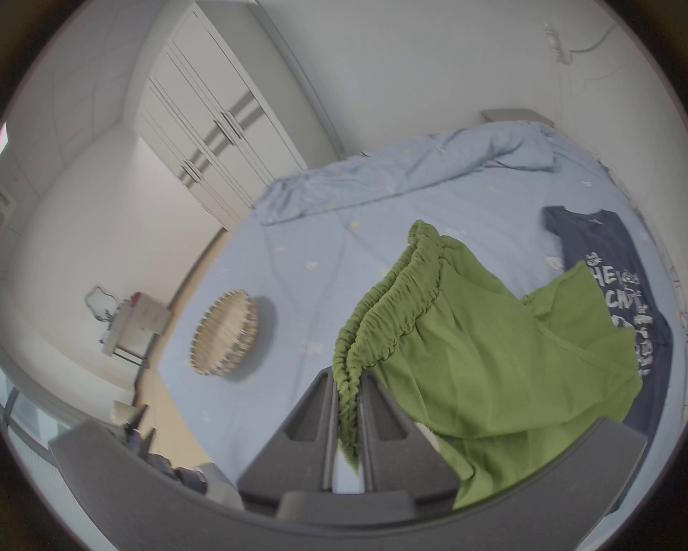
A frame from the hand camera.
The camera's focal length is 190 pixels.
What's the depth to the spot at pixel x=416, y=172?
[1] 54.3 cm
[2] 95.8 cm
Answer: 1
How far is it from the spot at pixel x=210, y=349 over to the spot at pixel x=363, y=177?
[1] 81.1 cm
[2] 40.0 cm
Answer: 1
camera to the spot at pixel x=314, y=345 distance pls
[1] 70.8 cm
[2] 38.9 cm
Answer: 2
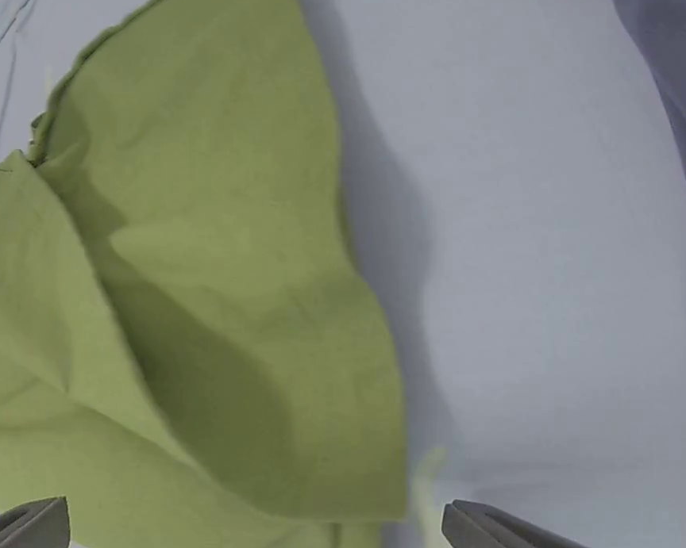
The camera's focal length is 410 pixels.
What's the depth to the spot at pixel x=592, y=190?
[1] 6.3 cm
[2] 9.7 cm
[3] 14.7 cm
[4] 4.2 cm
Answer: 2
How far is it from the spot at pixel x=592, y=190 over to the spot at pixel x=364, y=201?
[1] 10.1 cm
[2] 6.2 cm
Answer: 2
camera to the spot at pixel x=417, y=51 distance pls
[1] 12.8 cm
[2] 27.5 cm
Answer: 1
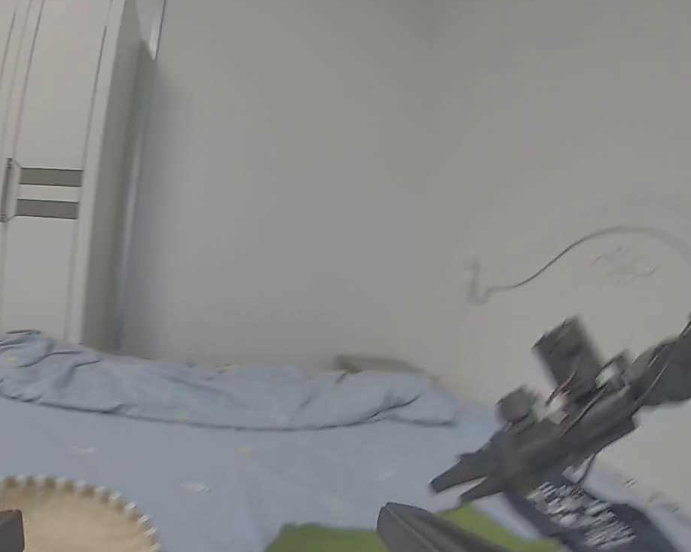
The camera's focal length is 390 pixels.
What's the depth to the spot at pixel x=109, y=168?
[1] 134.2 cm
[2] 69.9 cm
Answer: 1
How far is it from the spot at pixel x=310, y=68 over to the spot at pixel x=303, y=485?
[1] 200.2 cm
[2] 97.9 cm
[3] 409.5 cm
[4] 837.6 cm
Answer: 1
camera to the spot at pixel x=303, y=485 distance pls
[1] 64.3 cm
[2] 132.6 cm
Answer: 1
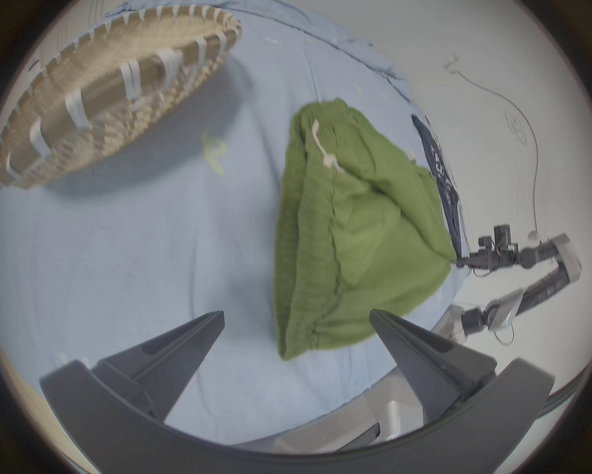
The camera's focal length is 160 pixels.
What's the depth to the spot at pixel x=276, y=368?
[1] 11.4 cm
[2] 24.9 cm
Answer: 1
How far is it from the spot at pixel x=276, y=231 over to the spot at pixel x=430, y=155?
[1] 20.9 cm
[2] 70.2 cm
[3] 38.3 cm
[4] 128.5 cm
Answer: 2
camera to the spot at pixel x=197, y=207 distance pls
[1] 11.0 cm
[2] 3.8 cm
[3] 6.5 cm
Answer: 1
